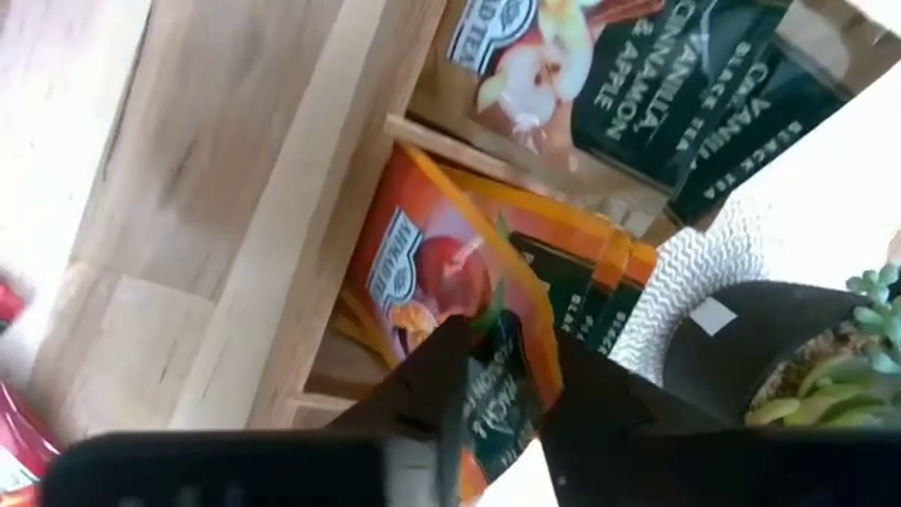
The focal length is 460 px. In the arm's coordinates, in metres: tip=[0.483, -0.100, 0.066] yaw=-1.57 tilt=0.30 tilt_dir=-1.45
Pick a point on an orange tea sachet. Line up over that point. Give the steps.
Orange tea sachet: at (438, 283)
Spot straight below the gripper: (435, 249)
Gap right in the picture ≈ -0.015 m
Gap up in the picture ≈ 0.013 m (measured parallel to the ground, though from here the point appears below the landing spot)
Picture right, in the arm's axes = (cos(yaw), sin(yaw)) = (cos(-1.57), sin(-1.57)) = (0.001, -1.000)
Picture up, in the arm's axes = (-sin(yaw), cos(yaw)) = (1.000, 0.001)
Move = gap right * picture right + gap up * picture up = -0.015 * (0.001, -1.000) + 0.013 * (1.000, 0.001) = (0.013, 0.015) m
Goal = tip + move = (0.483, -0.100) + (0.013, 0.015) = (0.496, -0.085) m
Length of the move = sqrt(0.013^2 + 0.015^2) = 0.01985 m
Lined up to begin with (within 0.02 m)? 0.01985 < 0.02, so yes
